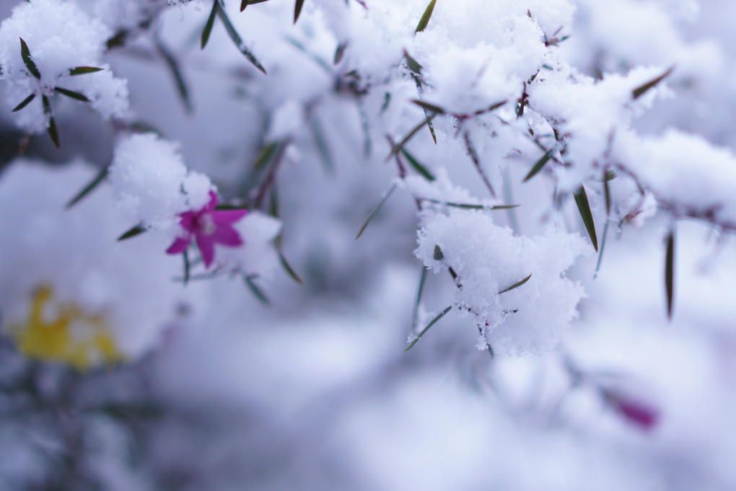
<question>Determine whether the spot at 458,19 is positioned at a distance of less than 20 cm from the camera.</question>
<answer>yes</answer>
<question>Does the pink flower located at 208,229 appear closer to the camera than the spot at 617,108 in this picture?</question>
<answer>no</answer>
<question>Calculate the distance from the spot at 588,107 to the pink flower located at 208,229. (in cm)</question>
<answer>~6.9 cm</answer>
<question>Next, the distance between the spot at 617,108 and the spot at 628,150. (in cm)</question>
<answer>~0.7 cm</answer>
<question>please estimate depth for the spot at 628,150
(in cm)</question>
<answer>~6.3 cm</answer>
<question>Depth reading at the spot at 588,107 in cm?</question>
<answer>~6.4 cm</answer>
